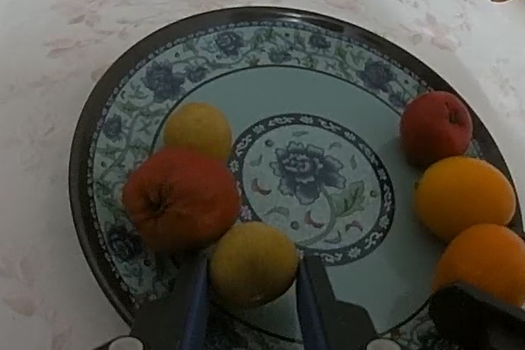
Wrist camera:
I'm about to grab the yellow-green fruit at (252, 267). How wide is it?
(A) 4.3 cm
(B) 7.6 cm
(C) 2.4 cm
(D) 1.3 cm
(C)
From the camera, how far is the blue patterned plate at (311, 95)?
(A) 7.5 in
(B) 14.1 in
(A)
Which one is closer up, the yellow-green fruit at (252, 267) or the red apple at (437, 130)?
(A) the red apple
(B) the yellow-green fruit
(B)
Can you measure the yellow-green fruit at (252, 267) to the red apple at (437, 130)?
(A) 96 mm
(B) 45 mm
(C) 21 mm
(A)
